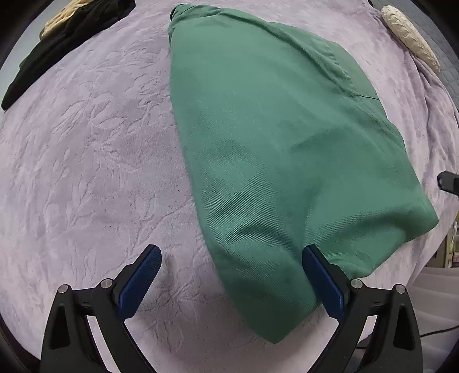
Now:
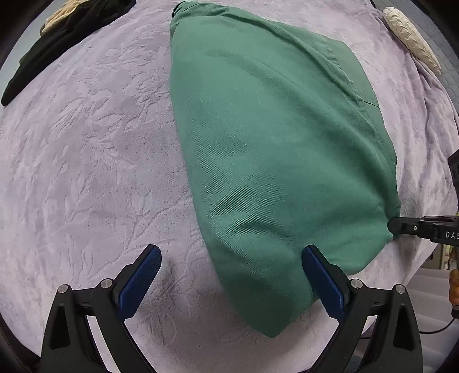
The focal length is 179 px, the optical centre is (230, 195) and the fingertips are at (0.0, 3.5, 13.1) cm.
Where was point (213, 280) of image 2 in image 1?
[218, 286]
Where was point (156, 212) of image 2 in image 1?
[161, 217]
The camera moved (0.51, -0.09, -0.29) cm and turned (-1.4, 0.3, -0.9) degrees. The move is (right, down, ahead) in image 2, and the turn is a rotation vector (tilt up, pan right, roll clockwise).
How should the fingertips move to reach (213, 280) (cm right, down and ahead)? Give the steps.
In image 1: (218, 286)
Lens distortion: small
Corrected for the turn = (218, 286) rotated by (1.4, -0.3, 0.9) degrees = (216, 280)
Parallax in x = 216 - 213 = 3 px, too small to triangulate
Depth by eye ~ 15.4 cm
Right of the camera ~ -1.6 cm
Down from the camera ~ 8.0 cm
From the fingertips = (right, down, depth) - fingertips = (-1.6, 8.0, 15.4) - (0.0, 3.5, 13.1) = (-1.6, 4.5, 2.3) cm
Would closing now pinch that exact spot? no
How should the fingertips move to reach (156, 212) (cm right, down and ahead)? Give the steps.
In image 1: (161, 217)
Lens distortion: small
Corrected for the turn = (161, 217) rotated by (1.4, -0.3, 0.9) degrees = (160, 212)
Parallax in x = 160 - 156 = 4 px, too small to triangulate
Depth by eye ~ 15.9 cm
Right of the camera ~ -7.0 cm
Down from the camera ~ 1.6 cm
From the fingertips = (right, down, depth) - fingertips = (-7.0, 1.6, 15.9) - (0.0, 3.5, 13.1) = (-7.0, -1.9, 2.8) cm
Would closing now pinch that exact spot? no
